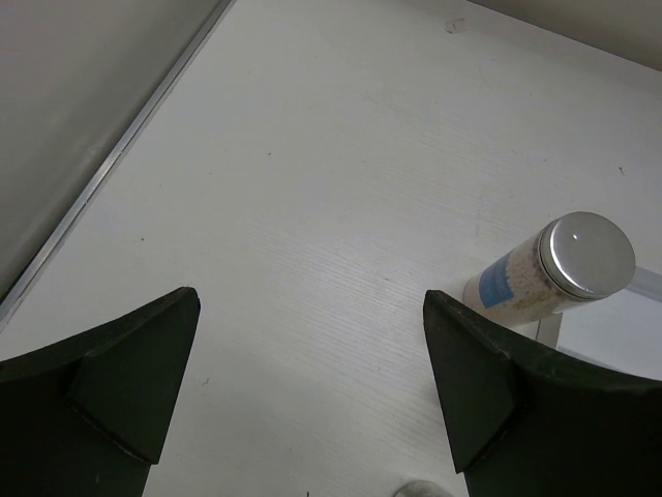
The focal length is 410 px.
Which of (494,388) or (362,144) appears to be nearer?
(494,388)

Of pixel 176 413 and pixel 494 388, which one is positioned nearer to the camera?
pixel 494 388

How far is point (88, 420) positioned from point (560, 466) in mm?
89

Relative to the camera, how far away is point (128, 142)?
460 millimetres

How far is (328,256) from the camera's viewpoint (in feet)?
1.33

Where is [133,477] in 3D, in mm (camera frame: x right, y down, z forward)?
(-48, 57, 102)

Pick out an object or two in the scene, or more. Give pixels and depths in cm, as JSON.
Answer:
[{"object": "tall white bottle", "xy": [559, 271], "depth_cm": 25.5}]

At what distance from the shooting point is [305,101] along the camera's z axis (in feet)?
1.53

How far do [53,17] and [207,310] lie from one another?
0.29 m

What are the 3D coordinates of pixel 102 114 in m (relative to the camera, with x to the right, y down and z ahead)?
(-0.248, -0.155, 0.453)

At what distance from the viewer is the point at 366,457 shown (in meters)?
0.35

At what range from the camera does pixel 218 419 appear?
0.35 m

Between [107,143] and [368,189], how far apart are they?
1.008 ft

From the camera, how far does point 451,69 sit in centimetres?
49.3

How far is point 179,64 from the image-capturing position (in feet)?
1.66

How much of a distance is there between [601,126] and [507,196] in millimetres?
162

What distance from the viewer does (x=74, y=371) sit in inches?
3.09

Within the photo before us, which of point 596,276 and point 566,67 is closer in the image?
point 596,276
